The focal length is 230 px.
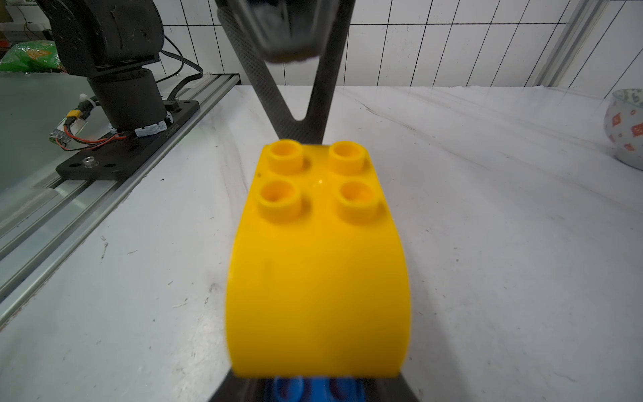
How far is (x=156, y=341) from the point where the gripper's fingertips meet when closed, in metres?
0.09

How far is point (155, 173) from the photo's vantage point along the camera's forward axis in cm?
23.0

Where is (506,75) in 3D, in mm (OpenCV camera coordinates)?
(464, -277, 535)

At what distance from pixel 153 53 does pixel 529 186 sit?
1.363ft

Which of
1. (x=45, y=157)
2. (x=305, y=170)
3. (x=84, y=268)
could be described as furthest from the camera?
(x=45, y=157)

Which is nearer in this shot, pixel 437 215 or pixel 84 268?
pixel 84 268

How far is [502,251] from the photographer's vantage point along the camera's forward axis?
162 millimetres

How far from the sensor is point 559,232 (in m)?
0.18

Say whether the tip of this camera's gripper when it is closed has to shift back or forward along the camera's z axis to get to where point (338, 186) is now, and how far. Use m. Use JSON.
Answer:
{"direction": "back", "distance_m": 0.044}

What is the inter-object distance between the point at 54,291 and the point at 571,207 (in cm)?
39.3

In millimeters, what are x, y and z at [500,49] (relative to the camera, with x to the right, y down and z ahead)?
(422, -316, 504)

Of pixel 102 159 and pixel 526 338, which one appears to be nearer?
pixel 526 338

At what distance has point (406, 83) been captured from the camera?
0.55m

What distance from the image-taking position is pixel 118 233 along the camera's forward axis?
0.559 feet

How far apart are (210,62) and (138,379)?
597 mm

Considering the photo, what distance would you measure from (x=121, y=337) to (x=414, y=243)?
186 mm

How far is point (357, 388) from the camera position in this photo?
6.1 centimetres

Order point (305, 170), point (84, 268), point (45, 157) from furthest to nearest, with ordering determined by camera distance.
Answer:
point (45, 157) > point (84, 268) > point (305, 170)

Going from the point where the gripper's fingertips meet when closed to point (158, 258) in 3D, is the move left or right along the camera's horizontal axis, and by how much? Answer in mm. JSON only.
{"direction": "left", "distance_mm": 106}

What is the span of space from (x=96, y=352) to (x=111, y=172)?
16.7 cm

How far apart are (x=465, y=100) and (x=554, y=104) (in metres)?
0.15

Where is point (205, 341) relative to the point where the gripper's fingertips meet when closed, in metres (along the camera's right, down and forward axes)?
(-0.056, 0.018, 0.022)

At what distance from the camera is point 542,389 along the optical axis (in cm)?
10.5

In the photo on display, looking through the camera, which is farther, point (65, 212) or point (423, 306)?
point (65, 212)

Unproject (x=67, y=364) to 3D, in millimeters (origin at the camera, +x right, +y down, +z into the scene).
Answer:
(-118, 74, 109)

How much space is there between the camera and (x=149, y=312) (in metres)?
0.13

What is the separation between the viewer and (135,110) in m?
0.26
